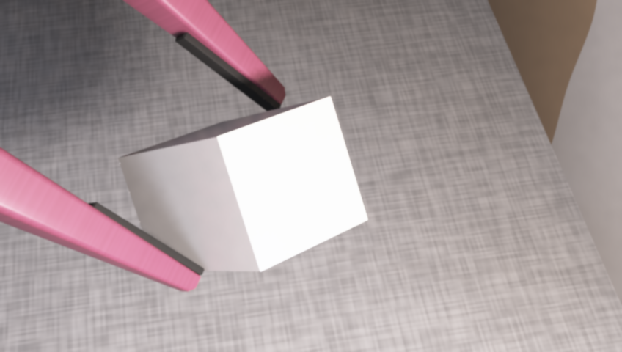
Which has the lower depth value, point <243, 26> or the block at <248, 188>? block at <248, 188>
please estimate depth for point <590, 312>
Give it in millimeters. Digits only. 500
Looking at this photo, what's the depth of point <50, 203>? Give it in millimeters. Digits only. 227
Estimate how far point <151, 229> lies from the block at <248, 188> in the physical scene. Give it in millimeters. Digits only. 52
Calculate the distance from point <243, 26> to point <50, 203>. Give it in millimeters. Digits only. 427
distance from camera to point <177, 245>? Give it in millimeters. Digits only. 267
